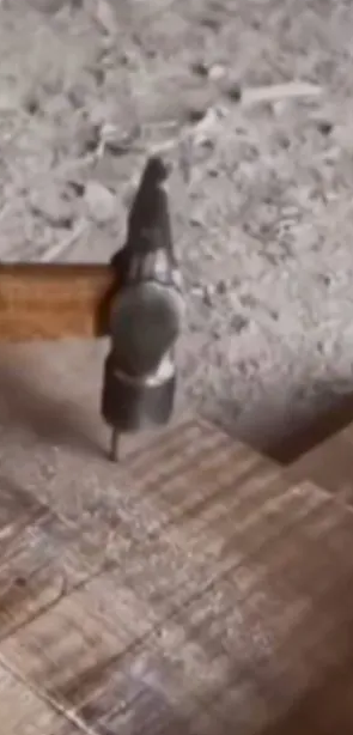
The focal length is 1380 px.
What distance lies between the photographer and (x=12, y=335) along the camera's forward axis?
151 centimetres

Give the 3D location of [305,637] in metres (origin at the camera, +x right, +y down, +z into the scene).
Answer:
(0.13, 0.28, 1.41)

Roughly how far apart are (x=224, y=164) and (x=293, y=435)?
0.75 metres

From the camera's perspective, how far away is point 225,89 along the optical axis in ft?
9.16

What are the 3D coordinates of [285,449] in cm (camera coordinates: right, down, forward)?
(15, 12, 196)

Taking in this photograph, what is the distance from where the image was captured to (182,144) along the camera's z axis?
103 inches

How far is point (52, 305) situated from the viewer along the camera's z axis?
1493 mm

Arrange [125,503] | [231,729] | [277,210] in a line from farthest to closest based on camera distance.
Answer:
[277,210]
[125,503]
[231,729]

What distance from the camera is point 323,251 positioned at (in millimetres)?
2372

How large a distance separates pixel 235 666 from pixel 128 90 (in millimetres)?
1635

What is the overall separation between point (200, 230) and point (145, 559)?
1.01 metres

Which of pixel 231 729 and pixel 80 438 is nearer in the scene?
pixel 231 729

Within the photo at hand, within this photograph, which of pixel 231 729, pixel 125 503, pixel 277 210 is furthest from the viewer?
pixel 277 210

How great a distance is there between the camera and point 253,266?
231cm

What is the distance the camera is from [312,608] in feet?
4.74

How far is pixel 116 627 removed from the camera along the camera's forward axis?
4.58 ft

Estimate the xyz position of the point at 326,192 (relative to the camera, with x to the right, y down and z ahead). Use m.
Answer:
(0.27, -0.32, 2.53)

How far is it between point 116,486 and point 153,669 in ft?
0.89

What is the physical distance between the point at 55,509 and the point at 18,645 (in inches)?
8.1

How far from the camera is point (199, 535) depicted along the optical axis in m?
1.51

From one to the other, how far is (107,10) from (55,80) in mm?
336

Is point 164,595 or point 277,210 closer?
point 164,595

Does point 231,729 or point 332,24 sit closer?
point 231,729
